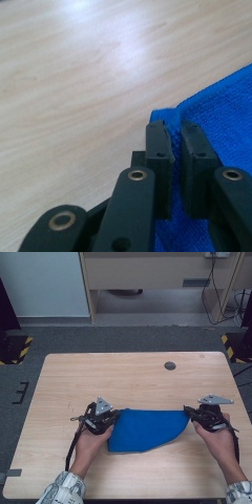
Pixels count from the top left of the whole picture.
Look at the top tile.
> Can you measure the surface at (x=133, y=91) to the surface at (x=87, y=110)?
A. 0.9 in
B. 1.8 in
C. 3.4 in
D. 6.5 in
B
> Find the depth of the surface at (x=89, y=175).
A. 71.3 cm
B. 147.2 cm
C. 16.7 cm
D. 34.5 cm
C
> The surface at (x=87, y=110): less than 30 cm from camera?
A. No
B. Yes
B
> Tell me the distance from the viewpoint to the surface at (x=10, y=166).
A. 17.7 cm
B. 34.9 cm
A
